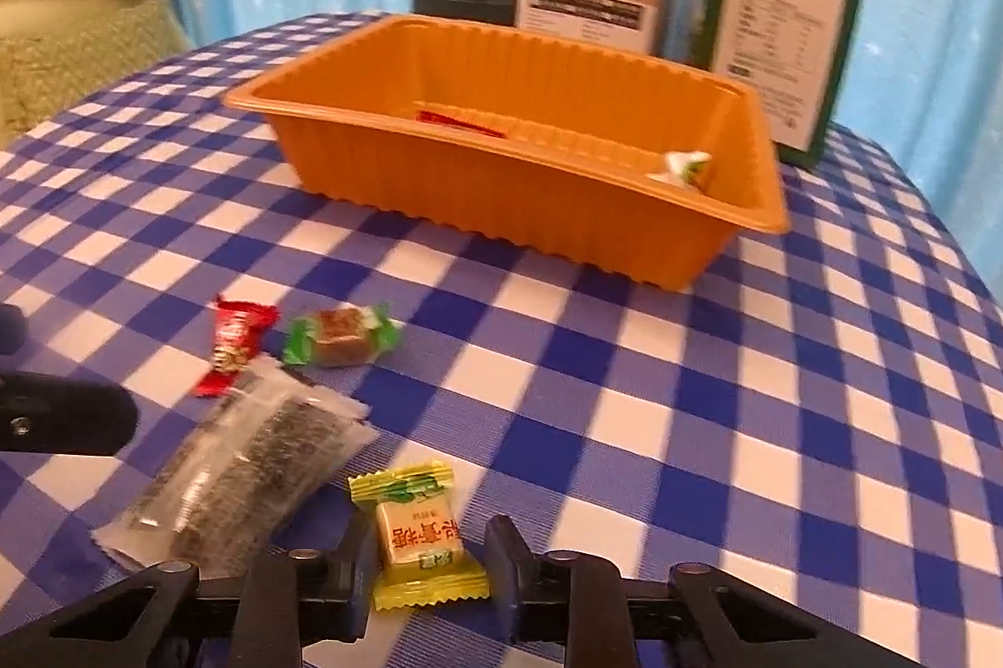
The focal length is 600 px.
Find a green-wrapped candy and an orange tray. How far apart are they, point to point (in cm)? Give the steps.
Green-wrapped candy: at (342, 334), depth ≈ 21.8 cm
Orange tray: at (513, 194), depth ≈ 25.9 cm
Offset across the image ≈ 9.7 cm
Depth offset = 25.9 - 21.8 = 4.1 cm
Total distance = sqrt(offset across the image^2 + depth offset^2) = sqrt(9.7^2 + 4.1^2) = 10.5 cm
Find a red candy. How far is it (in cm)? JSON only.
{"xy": [231, 345], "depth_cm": 20.8}
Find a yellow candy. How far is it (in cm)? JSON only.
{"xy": [422, 537], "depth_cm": 14.5}
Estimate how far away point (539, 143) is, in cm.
37.8
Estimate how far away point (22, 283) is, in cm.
26.2
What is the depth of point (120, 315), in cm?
24.6
